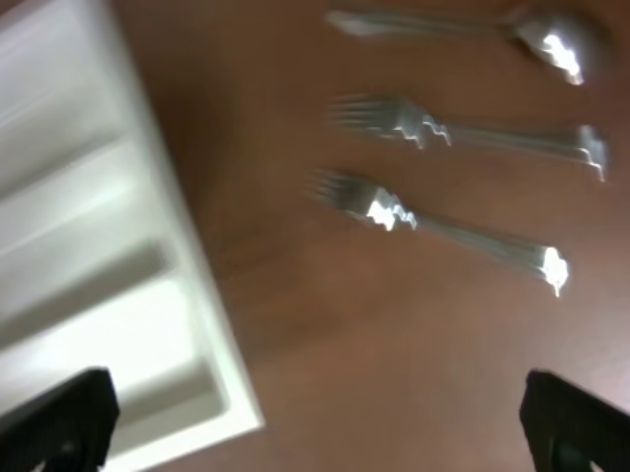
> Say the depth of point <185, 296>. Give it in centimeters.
Around 28.3 centimeters
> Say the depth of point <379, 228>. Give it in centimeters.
Around 30.8 centimeters
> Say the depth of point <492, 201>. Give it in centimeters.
Around 29.5 centimeters
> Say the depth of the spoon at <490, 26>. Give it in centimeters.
Around 29.6 centimeters
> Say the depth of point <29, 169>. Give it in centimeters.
Around 35.5 centimeters
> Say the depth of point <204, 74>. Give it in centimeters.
Around 33.3 centimeters
